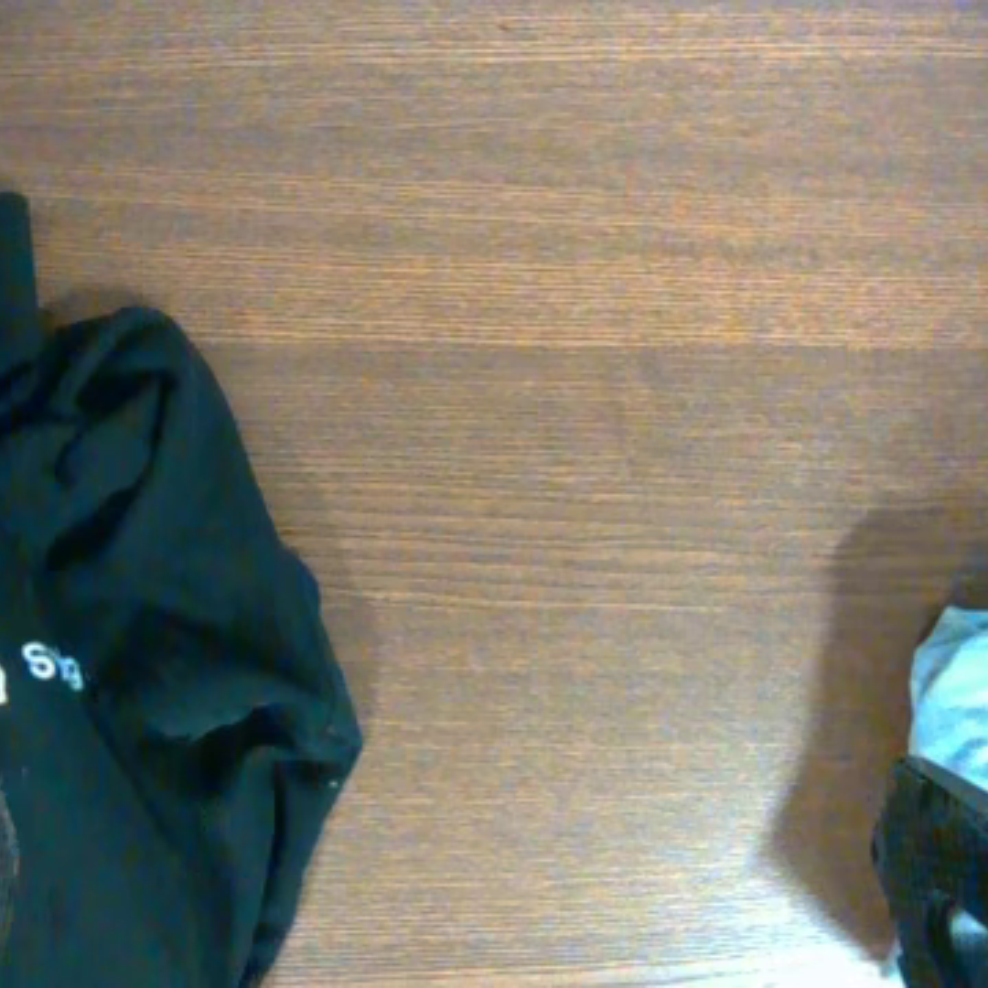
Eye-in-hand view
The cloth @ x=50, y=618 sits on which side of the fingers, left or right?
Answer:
Left
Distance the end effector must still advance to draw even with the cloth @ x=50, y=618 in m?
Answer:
0.177 metres
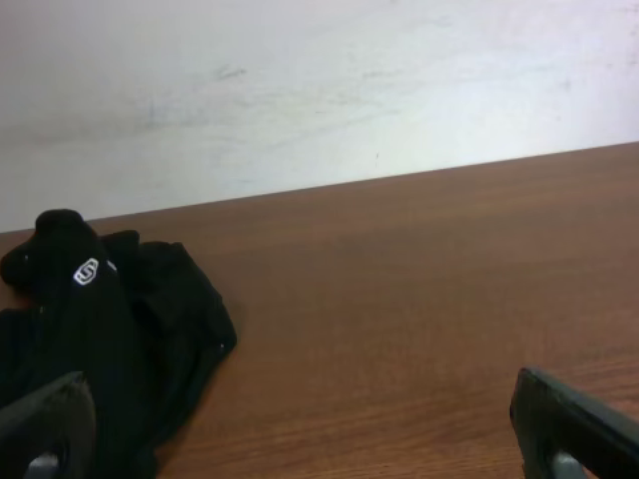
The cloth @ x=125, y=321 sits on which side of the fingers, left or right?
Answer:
Left
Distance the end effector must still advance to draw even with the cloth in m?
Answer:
0.186 metres
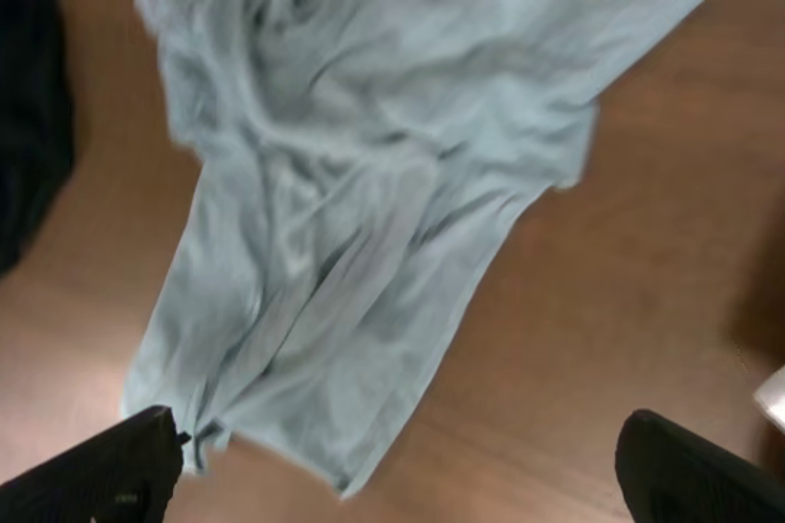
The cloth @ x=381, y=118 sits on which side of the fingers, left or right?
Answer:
Left
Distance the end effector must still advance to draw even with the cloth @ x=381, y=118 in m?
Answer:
0.315 metres
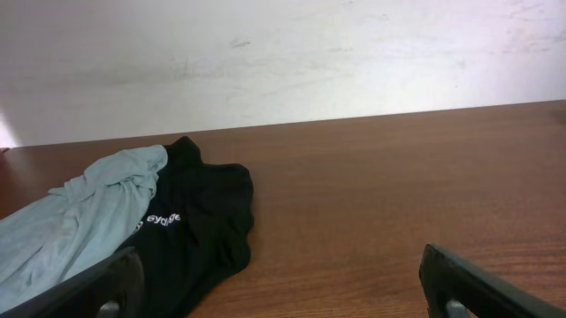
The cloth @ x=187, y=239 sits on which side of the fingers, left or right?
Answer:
Left
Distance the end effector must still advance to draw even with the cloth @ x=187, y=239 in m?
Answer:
0.166 metres
